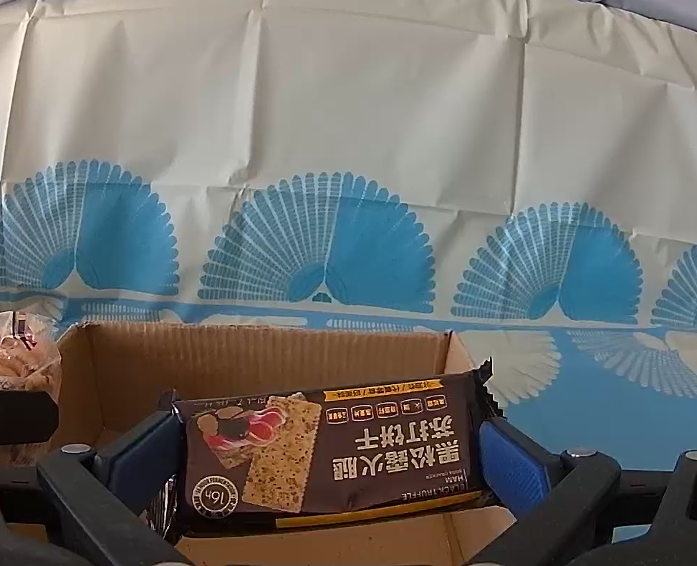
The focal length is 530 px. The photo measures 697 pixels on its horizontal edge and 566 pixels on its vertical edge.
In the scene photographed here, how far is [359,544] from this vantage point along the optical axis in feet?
1.057

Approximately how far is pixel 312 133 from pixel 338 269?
0.537ft

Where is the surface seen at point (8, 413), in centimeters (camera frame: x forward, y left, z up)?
(13.9, 10.6, -4.0)

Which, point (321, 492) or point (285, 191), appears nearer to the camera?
point (321, 492)

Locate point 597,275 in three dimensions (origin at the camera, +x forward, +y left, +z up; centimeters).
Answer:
(66.6, -33.6, 1.2)

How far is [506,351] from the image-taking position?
612 mm

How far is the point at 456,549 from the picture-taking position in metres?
0.315

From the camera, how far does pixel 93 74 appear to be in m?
0.566

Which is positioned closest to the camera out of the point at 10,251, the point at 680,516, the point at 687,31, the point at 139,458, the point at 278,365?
the point at 680,516

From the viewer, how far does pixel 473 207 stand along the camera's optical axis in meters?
0.638

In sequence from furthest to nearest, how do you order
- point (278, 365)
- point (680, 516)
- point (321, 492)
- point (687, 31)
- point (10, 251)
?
point (687, 31) → point (10, 251) → point (278, 365) → point (321, 492) → point (680, 516)

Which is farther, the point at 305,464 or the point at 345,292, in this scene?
the point at 345,292

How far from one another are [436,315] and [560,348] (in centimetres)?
16.3

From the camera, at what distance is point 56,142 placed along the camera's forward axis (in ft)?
1.871

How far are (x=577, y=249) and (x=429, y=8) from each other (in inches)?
14.16

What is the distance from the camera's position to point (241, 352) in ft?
1.243

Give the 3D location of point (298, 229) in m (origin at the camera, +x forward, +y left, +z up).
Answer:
(0.621, 0.058, 0.063)

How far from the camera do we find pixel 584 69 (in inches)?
24.19

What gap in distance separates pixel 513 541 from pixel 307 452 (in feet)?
0.259

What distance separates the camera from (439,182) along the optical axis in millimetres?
628

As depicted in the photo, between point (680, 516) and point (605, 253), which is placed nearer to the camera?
point (680, 516)

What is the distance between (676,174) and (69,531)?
31.22 inches

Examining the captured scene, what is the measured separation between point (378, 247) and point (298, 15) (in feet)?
0.978
